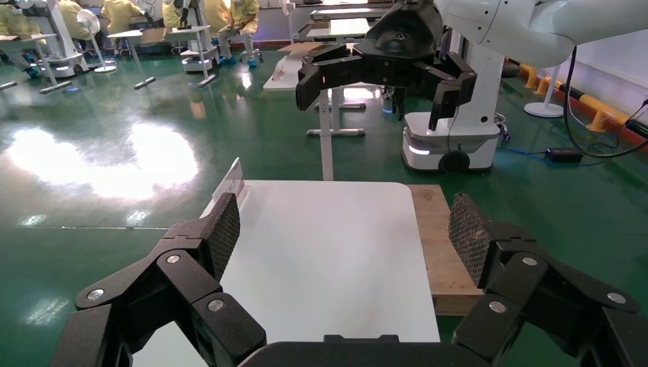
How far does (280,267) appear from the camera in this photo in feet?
2.380

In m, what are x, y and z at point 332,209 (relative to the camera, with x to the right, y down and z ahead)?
(0.022, 0.060, 0.894)

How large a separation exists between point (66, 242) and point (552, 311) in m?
2.457

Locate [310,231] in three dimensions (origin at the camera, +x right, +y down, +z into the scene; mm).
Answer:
(-35, 108, 824)

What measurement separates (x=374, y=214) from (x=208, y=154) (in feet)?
7.332

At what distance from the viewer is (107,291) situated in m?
0.094

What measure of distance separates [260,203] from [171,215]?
1.505 meters

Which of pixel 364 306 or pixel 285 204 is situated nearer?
pixel 364 306

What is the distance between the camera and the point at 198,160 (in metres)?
2.707

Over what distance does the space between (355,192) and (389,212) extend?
12.1 centimetres

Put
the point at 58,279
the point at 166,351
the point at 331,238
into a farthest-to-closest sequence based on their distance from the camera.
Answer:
the point at 58,279
the point at 331,238
the point at 166,351

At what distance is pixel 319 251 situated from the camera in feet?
2.517

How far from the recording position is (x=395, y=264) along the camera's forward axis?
74.6 cm

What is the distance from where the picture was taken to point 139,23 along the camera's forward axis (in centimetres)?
488.1

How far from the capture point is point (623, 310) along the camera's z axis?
8.8 cm

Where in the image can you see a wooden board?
(439, 245)

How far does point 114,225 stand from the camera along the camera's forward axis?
81.54 inches

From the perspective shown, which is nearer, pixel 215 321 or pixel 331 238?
pixel 215 321
